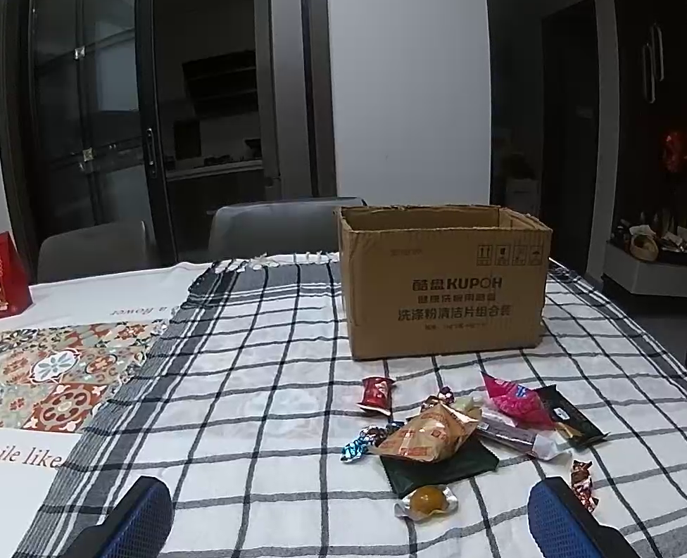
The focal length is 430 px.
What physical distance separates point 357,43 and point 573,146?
2.202 meters

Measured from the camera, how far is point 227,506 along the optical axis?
0.294 m

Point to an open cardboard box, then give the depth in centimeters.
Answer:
(443, 295), 47.0 centimeters

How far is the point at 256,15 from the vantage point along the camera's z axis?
165.1 cm

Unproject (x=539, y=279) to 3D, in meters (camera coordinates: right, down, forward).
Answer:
(0.227, -0.006, 0.470)

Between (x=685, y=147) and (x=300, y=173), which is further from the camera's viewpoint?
(x=685, y=147)

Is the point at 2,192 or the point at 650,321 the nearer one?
the point at 2,192

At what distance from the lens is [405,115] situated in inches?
61.17

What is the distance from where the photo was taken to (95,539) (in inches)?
2.64

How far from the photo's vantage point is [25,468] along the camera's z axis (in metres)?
0.323

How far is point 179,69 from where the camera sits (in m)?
3.394

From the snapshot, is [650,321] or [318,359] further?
[650,321]

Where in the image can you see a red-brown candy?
[584,485]

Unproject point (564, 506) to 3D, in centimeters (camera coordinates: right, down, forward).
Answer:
(5.2, 5.0, 8.0)

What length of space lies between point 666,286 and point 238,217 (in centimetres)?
244.2

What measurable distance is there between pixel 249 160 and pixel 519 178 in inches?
91.51

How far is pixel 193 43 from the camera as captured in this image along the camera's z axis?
3.294m

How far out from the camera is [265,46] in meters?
1.698

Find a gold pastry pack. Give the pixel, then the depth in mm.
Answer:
(429, 435), 300 mm

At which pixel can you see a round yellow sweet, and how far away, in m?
(426, 502), 0.276 m

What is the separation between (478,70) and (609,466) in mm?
1553
